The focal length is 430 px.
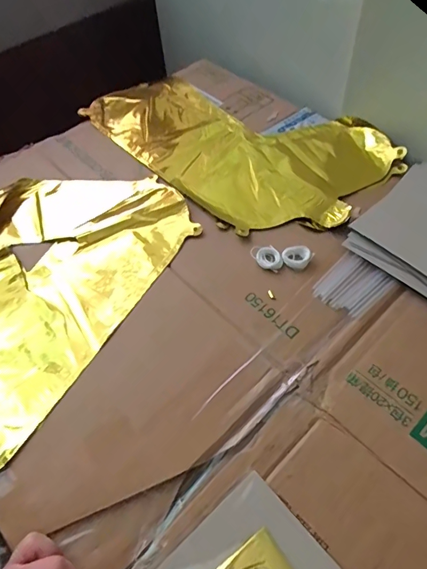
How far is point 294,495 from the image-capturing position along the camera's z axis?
12.78 inches

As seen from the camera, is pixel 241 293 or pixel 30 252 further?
pixel 30 252

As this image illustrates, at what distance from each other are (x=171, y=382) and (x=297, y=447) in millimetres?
120

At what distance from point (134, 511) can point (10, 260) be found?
0.955 ft

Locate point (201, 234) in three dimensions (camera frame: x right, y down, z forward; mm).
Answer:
(-13, -56, 479)

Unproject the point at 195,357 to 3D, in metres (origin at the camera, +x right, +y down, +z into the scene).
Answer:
(-0.017, 0.068, 0.395)

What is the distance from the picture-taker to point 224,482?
1.095 ft

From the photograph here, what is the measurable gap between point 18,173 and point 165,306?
31.0 cm

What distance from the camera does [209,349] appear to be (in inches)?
15.69

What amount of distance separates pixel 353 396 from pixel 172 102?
0.49m

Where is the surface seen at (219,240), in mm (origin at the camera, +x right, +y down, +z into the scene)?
(7, -48, 474)

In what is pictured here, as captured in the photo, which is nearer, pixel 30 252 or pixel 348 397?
pixel 348 397

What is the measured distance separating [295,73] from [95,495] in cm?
106.0

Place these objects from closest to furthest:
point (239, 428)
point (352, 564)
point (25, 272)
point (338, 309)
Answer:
point (352, 564)
point (239, 428)
point (338, 309)
point (25, 272)

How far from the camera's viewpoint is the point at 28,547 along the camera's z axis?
11.77 inches

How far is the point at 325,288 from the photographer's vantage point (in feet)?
1.41

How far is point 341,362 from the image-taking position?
38.4 cm

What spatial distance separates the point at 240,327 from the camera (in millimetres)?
409

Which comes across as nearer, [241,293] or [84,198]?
[241,293]

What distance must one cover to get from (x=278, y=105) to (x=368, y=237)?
0.964 ft

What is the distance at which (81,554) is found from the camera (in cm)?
31.7

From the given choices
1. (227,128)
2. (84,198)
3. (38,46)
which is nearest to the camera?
(84,198)

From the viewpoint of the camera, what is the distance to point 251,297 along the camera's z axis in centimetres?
42.8
